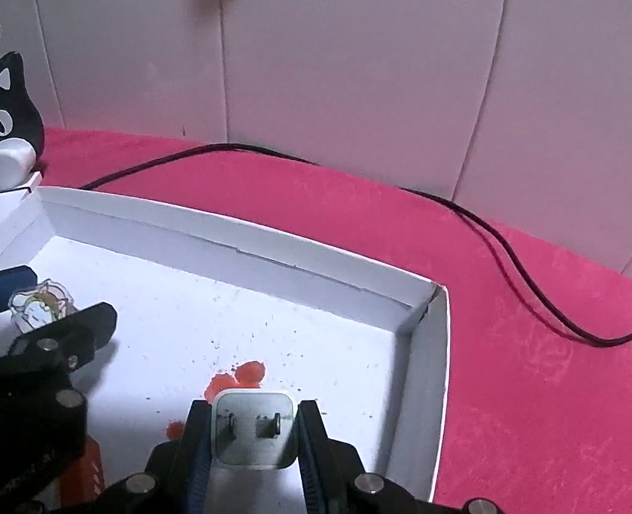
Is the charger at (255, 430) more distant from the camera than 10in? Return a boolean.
False

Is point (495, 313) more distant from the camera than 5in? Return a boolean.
True

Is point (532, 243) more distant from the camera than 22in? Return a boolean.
False

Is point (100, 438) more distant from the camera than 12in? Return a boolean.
False

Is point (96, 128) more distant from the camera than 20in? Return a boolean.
False

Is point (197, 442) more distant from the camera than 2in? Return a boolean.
True

